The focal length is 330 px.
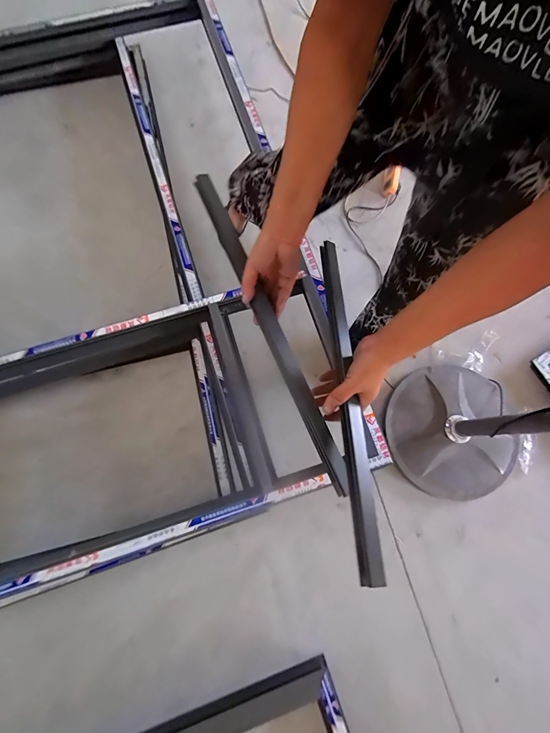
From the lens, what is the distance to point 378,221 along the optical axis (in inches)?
53.08

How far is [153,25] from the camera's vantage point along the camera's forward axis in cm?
150.3

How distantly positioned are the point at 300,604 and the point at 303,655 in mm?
121

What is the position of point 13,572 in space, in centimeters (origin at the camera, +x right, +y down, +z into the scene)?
(-70.4, 55.4, 89.1)

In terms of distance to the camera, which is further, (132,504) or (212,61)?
(212,61)

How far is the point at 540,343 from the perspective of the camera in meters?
1.20

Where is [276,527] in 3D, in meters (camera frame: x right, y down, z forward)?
(0.004, 0.524, 1.080)

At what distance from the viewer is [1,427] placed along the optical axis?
4.112ft

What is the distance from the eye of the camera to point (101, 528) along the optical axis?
1075 mm

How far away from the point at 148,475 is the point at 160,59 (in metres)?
1.81

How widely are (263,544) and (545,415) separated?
84.7 cm

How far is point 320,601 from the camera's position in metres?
1.02

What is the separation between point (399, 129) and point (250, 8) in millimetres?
1919

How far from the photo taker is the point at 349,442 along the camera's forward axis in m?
0.46

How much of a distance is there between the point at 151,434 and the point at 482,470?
1.10 m

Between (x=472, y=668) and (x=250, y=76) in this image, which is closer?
(x=472, y=668)

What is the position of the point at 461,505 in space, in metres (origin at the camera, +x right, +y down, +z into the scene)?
(0.624, 0.464, 1.106)

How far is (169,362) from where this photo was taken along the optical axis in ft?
4.13

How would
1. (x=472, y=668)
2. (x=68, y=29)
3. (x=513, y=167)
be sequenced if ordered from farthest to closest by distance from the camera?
(x=68, y=29), (x=472, y=668), (x=513, y=167)

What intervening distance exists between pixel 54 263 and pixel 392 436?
1.49 metres

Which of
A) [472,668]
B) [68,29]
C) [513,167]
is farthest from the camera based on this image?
[68,29]

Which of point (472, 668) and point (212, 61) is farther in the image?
point (212, 61)

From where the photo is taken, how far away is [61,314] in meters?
1.40
